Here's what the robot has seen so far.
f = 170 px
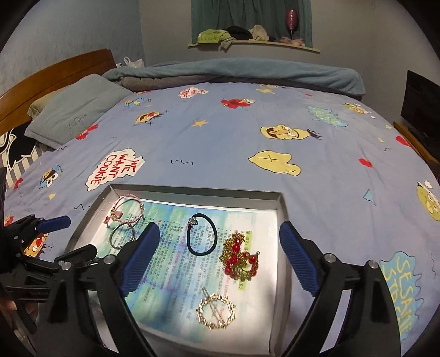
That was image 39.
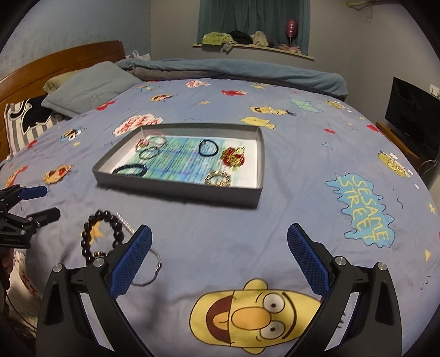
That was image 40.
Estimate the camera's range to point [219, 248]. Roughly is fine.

about 174 mm

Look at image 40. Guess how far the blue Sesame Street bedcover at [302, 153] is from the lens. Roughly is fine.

about 318 mm

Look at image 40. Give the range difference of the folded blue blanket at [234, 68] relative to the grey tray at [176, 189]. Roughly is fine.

about 763 mm

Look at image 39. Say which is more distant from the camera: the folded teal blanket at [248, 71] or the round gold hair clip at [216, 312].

the folded teal blanket

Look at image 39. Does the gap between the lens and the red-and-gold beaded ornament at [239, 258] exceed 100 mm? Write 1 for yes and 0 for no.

1

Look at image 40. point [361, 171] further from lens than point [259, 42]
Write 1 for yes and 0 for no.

0

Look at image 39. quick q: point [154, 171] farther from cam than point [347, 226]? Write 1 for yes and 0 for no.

1

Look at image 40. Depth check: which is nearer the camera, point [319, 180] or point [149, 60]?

point [319, 180]

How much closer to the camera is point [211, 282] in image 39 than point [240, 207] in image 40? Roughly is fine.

57 mm

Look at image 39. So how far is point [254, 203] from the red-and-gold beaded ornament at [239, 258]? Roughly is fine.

about 77 mm

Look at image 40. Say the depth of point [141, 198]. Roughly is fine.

about 237 mm

